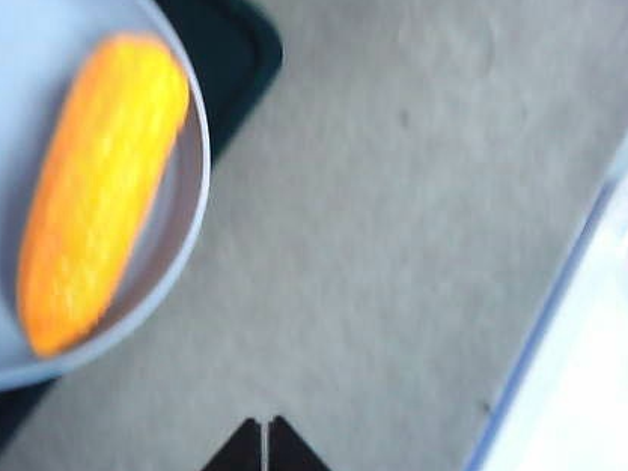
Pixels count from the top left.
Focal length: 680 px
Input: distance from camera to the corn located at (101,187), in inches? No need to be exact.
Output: 11 in
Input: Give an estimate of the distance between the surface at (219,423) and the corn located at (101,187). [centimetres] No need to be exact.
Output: 13 cm
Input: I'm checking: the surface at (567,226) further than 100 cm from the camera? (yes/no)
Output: no
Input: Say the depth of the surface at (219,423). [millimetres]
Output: 323 mm
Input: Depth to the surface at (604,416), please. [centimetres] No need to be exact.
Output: 40 cm
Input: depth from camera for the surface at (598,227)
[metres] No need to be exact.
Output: 0.43 m
